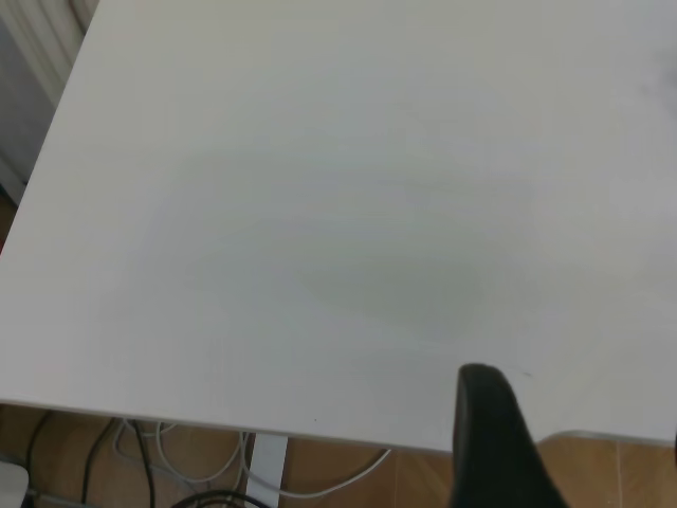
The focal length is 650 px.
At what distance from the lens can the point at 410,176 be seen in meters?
0.553

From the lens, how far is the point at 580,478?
1.153 m

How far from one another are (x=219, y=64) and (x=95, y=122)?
125 millimetres

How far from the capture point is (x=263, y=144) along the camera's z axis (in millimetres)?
572

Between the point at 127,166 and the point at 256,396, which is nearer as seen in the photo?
the point at 256,396

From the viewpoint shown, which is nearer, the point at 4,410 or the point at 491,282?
the point at 491,282

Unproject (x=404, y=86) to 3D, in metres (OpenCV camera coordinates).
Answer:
(0.054, -0.161, 0.596)

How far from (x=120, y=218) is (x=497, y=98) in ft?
1.135

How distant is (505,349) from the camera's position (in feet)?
1.585

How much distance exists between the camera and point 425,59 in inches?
23.98

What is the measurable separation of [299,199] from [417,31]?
0.215 meters

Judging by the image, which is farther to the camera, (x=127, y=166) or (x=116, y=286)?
(x=127, y=166)

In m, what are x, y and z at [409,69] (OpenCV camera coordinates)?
(0.059, -0.179, 0.605)

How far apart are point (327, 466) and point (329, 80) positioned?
30.94 inches

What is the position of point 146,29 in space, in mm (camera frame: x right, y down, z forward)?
(-193, -226, 635)

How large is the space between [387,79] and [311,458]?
79.2cm

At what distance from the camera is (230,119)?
0.584 metres

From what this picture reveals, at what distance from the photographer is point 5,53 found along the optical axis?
0.886m

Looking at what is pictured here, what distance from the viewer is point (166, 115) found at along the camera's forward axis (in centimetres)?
58.7

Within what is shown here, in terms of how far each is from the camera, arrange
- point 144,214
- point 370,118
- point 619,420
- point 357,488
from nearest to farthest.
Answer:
point 619,420 < point 144,214 < point 370,118 < point 357,488

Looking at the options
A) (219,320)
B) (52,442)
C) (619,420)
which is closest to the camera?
(619,420)

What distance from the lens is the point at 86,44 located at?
628mm

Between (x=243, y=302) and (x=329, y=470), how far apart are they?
0.751 metres
